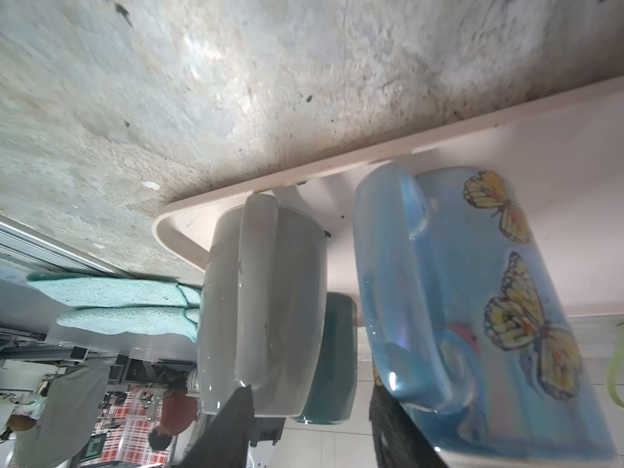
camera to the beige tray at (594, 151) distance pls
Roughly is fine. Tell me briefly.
Approximately 112 mm.
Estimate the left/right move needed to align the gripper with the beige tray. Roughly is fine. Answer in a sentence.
My estimate is 119 mm to the right.
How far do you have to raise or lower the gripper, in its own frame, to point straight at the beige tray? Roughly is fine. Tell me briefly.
Target offset 71 mm up.
